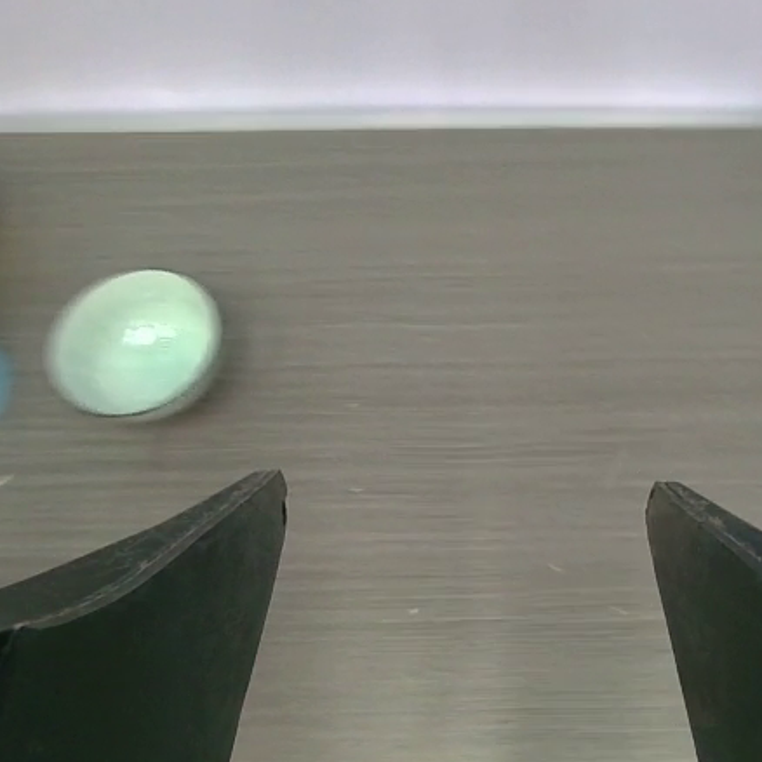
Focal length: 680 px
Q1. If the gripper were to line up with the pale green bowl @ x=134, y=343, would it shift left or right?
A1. Left

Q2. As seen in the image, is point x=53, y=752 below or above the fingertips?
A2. Below

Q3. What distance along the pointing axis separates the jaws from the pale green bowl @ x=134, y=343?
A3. 26.6 centimeters

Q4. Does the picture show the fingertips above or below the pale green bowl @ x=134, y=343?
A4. Below

